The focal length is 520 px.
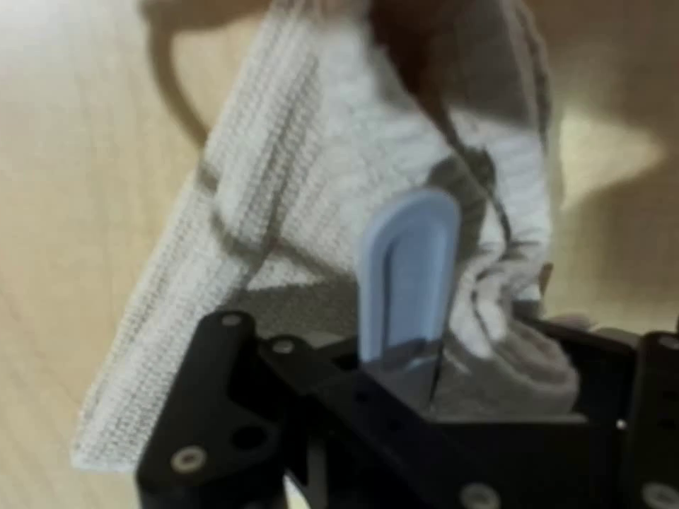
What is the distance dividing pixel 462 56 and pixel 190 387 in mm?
97

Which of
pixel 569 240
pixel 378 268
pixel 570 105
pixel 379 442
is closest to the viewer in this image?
pixel 379 442

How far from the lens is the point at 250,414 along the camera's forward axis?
94 mm

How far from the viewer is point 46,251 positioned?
15.2cm

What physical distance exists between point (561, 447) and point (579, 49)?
10.3cm

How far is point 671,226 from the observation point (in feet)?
0.542

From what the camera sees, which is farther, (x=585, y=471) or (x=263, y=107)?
(x=263, y=107)

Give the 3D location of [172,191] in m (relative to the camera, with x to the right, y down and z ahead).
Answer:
(-0.046, -0.018, 0.147)

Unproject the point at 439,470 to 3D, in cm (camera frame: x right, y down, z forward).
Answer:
(1.4, 3.1, 7.4)

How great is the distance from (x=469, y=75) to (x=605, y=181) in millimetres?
61

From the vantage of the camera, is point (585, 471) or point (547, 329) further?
point (547, 329)

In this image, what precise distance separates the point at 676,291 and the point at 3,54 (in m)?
0.213

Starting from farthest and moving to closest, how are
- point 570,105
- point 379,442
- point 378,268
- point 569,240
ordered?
1. point 569,240
2. point 570,105
3. point 378,268
4. point 379,442

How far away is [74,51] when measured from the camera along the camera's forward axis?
128 mm

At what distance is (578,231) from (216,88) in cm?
11.7

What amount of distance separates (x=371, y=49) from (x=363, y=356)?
7.2 centimetres

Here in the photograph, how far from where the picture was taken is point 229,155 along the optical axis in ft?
0.429

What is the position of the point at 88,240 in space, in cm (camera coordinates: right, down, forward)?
(-7.2, -0.4, 15.2)

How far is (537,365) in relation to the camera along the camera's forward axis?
123 mm

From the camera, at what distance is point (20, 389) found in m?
0.175

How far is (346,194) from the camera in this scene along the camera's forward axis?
133 mm

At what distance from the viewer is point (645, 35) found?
137 millimetres
